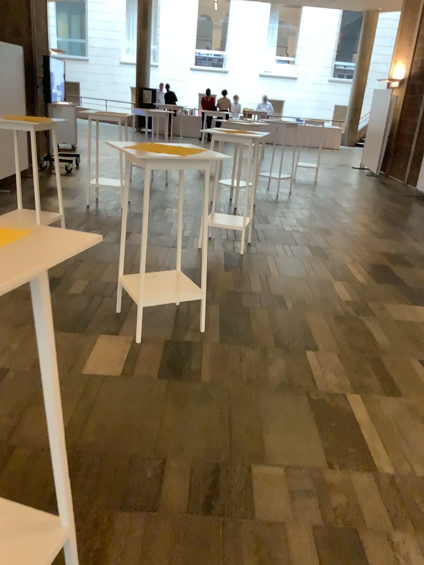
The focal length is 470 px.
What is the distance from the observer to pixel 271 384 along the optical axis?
2713 mm

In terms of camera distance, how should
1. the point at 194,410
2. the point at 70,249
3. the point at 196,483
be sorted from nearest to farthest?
the point at 70,249 → the point at 196,483 → the point at 194,410

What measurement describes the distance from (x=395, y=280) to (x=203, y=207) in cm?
237

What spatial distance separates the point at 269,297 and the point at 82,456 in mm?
2183

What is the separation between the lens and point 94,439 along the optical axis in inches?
85.7

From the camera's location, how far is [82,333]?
3.12 metres

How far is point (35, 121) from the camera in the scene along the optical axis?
408cm

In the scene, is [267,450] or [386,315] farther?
[386,315]

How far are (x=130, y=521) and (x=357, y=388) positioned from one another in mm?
1528

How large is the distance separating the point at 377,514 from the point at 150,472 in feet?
3.12

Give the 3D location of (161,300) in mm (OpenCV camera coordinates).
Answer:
(-321, 120, 2920)

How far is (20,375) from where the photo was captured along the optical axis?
103 inches

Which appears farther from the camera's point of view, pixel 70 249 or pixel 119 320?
pixel 119 320

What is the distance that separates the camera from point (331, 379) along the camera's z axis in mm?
2803

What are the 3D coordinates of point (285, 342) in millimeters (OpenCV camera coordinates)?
(489, 417, 3195)

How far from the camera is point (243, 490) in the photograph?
6.46 feet

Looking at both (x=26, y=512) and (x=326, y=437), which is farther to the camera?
(x=326, y=437)

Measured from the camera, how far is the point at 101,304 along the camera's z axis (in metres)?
3.54

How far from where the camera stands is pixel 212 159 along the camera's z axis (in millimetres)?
2672

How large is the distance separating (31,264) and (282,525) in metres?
1.46

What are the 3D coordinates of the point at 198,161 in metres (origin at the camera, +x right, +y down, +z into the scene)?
(-0.08, -0.69, 2.69)

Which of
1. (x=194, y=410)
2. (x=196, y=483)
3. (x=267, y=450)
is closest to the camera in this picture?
(x=196, y=483)

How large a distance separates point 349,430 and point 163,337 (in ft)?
4.30
